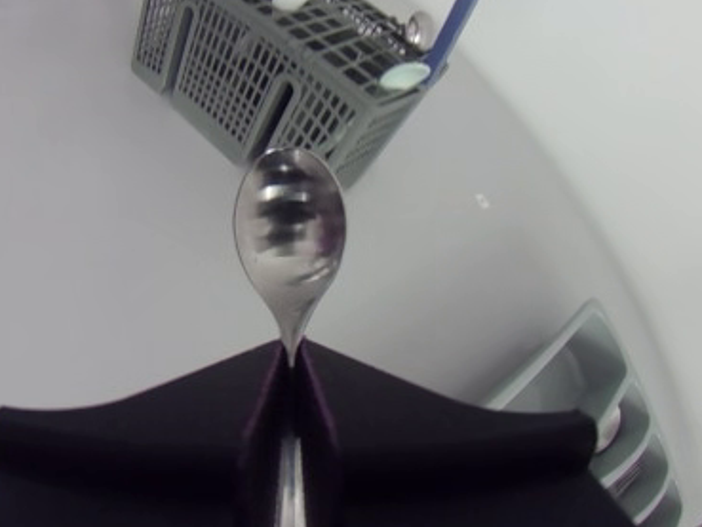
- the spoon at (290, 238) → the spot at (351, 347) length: 0.205 m
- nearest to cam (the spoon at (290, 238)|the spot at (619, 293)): the spoon at (290, 238)
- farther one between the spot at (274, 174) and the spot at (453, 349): the spot at (453, 349)
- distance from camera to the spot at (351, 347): 0.291 m
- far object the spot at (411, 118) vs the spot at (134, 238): the spot at (411, 118)
